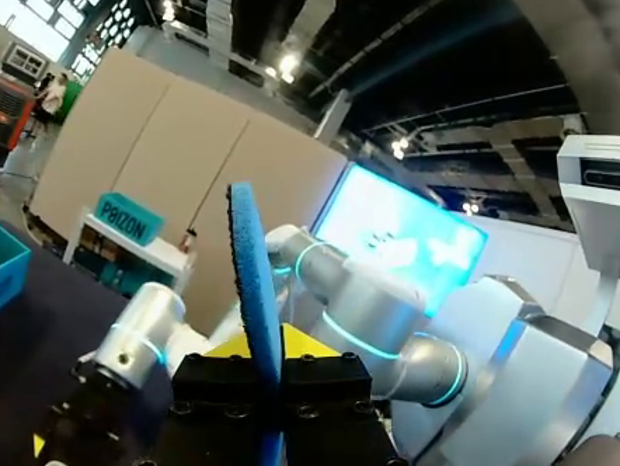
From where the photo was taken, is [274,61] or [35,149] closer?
[35,149]

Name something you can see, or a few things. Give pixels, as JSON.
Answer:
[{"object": "insole", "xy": [250, 274]}]

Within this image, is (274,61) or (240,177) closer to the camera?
(240,177)

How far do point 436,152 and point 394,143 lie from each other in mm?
1175

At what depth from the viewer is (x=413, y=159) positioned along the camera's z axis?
7729mm

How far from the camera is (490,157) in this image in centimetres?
589.1

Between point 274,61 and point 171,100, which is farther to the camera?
point 274,61

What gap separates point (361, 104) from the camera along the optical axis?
6720 millimetres

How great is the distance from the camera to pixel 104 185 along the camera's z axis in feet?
6.369

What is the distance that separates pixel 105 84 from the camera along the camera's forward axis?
185.7 centimetres

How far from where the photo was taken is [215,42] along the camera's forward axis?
634.2 cm

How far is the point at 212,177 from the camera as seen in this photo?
6.793 ft

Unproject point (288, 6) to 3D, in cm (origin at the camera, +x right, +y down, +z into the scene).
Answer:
(-29.0, -444.4, 459.8)

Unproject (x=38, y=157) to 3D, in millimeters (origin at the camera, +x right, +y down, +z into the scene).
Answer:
(-4222, -1114, 3080)

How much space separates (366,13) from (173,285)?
5.243 meters

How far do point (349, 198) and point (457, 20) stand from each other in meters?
3.668

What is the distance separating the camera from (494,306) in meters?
0.448

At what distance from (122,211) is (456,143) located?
6888 millimetres
